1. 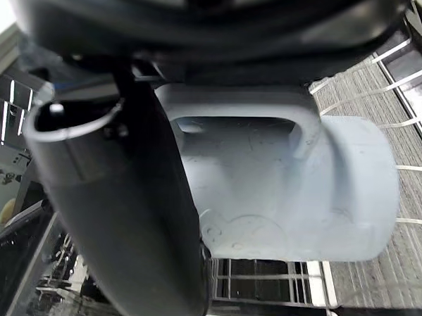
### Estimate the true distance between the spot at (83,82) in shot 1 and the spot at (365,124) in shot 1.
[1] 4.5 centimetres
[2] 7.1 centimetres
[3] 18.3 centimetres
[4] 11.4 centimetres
[4]

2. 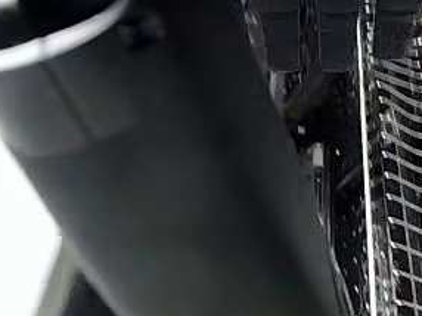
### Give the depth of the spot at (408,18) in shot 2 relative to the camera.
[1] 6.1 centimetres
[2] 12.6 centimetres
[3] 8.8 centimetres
[2]

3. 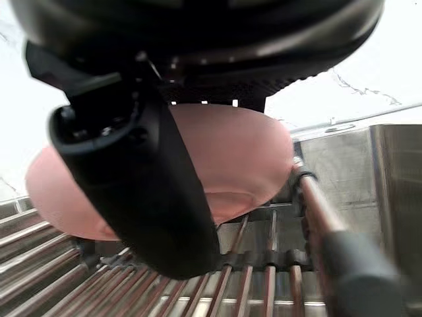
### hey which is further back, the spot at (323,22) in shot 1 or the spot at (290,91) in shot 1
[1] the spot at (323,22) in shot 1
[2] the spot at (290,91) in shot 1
[2]

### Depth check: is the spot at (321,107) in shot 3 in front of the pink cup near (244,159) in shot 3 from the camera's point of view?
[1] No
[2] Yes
[1]

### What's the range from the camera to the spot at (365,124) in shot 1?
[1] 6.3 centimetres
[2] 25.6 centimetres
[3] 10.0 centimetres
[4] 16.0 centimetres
[3]

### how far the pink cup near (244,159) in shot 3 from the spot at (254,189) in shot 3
2.0 centimetres

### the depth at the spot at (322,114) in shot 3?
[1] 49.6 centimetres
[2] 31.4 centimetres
[2]

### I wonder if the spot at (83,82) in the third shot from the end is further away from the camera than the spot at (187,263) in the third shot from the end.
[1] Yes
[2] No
[2]

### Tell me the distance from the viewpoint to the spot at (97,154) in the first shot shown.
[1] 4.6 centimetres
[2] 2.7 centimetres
[1]

